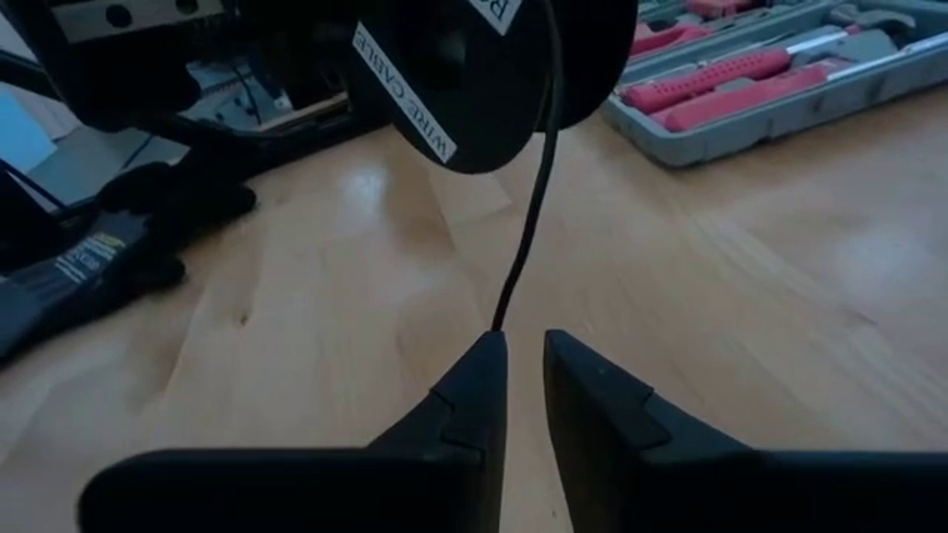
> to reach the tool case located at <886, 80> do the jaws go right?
yep
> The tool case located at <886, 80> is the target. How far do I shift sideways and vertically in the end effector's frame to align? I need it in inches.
8.4 to the right; 2.4 up
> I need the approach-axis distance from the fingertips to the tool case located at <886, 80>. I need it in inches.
7.3
